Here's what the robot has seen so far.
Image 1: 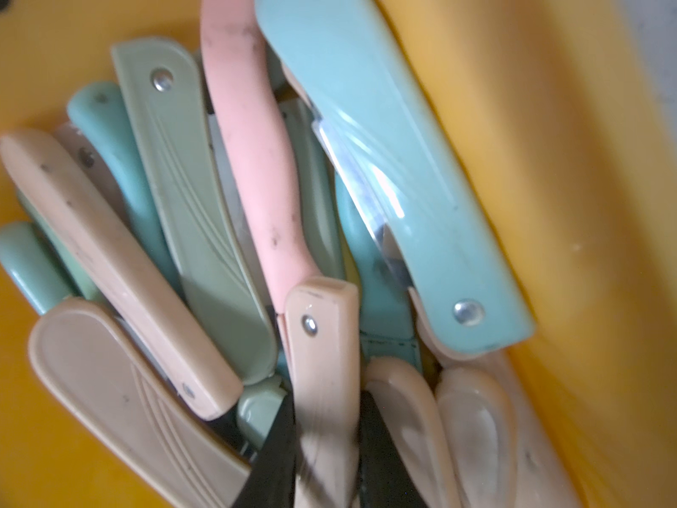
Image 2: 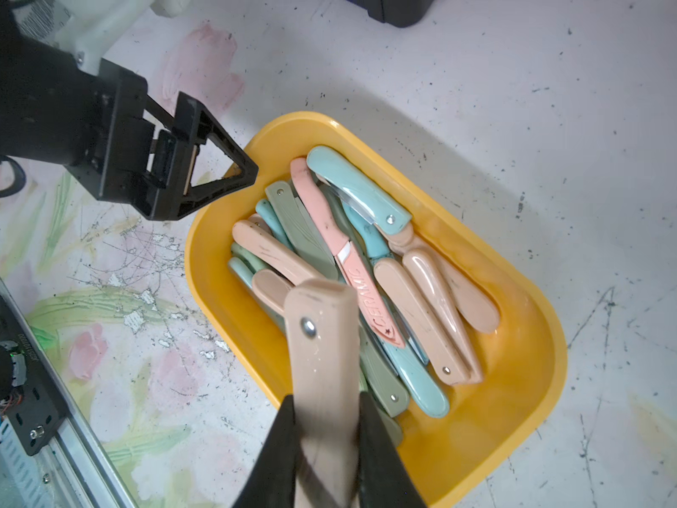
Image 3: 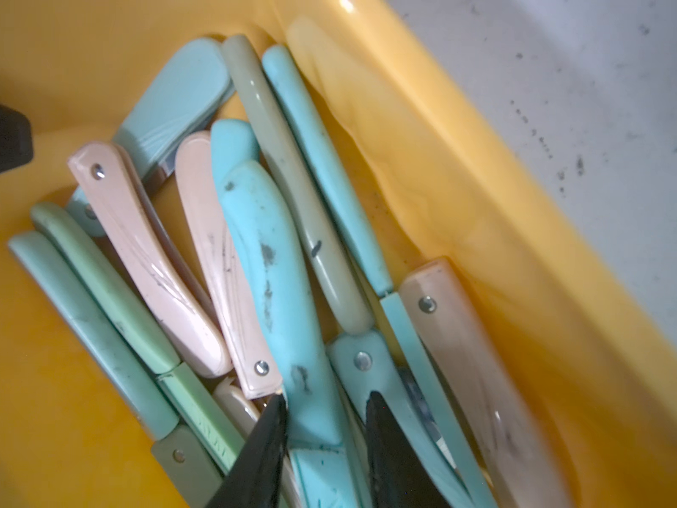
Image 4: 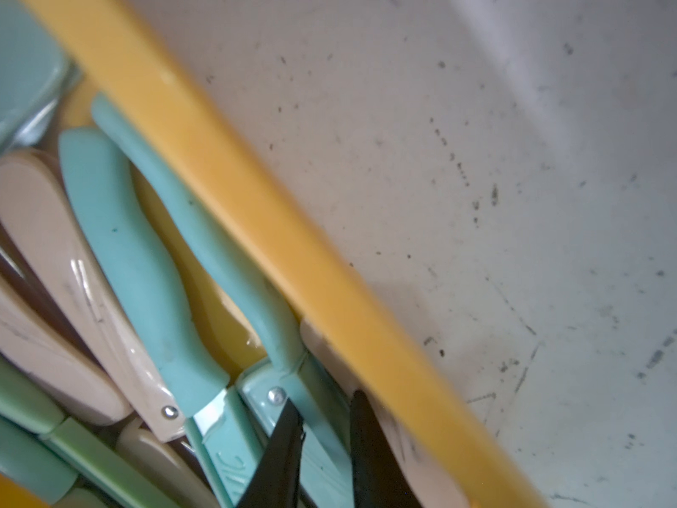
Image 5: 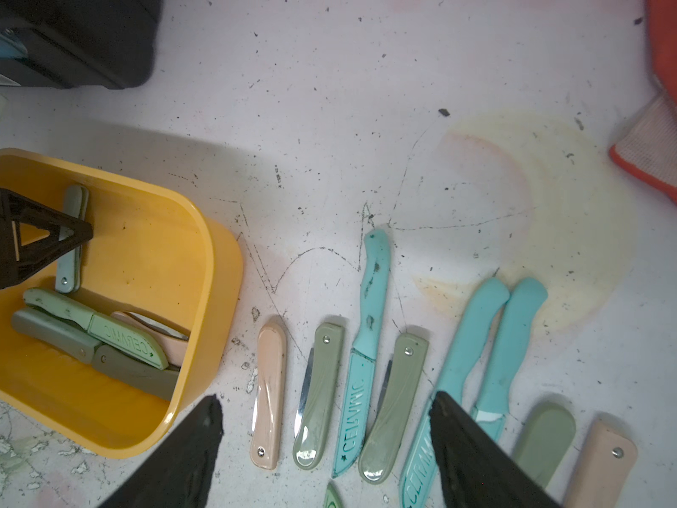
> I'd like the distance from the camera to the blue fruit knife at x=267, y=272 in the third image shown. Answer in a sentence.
Measured from the camera, the blue fruit knife at x=267, y=272 in the third image shown is 0.084 metres away.
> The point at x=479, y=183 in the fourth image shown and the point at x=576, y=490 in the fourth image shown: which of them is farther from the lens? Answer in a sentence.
When the point at x=479, y=183 in the fourth image shown and the point at x=576, y=490 in the fourth image shown are compared by camera distance, the farther is the point at x=576, y=490 in the fourth image shown.
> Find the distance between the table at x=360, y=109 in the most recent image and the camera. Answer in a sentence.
The depth at the table at x=360, y=109 in the most recent image is 0.233 metres.
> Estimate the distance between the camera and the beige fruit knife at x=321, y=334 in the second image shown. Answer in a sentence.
The beige fruit knife at x=321, y=334 in the second image shown appears at a camera distance of 0.073 metres.
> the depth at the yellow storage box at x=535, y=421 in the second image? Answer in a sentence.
Along the camera's viewing axis, the yellow storage box at x=535, y=421 in the second image is 0.160 metres out.
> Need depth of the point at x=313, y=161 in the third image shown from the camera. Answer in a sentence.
The depth of the point at x=313, y=161 in the third image shown is 0.091 metres.
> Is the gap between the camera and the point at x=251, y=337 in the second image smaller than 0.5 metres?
yes
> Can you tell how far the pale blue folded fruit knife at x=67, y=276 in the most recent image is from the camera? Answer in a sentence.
From the lens, the pale blue folded fruit knife at x=67, y=276 in the most recent image is about 0.248 metres away.
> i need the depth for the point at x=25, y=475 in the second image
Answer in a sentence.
Looking through the camera, the point at x=25, y=475 in the second image is about 0.323 metres away.
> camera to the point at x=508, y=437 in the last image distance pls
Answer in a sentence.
Seen from the camera, the point at x=508, y=437 in the last image lies at a depth of 0.198 metres.
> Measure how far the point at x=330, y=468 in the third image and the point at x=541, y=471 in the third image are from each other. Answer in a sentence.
In the real scene, the point at x=330, y=468 in the third image and the point at x=541, y=471 in the third image are separated by 0.068 metres, point to point.
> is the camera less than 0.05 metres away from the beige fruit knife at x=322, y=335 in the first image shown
no
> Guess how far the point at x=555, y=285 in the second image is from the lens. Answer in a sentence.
Judging by eye, the point at x=555, y=285 in the second image is 0.219 metres from the camera.
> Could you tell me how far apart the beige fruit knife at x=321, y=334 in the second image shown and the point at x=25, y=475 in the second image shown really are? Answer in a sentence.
The distance of the beige fruit knife at x=321, y=334 in the second image shown from the point at x=25, y=475 in the second image shown is about 0.506 metres.
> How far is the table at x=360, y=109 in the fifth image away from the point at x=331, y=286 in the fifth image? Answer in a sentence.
The vector from the table at x=360, y=109 in the fifth image to the point at x=331, y=286 in the fifth image has a length of 0.136 metres.
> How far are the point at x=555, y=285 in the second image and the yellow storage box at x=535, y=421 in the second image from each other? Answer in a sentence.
The distance separating the point at x=555, y=285 in the second image and the yellow storage box at x=535, y=421 in the second image is roughly 0.102 metres.
